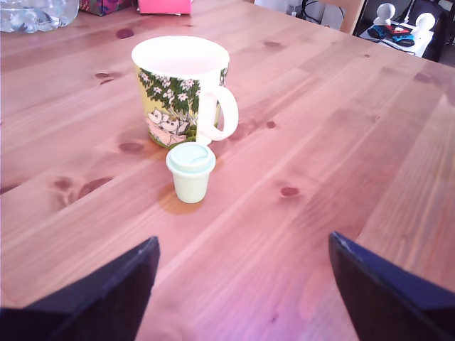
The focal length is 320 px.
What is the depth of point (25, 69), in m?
0.39
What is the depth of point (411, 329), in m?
0.08
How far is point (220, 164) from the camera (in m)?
0.29
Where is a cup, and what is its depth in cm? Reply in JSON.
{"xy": [180, 69], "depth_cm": 31.5}
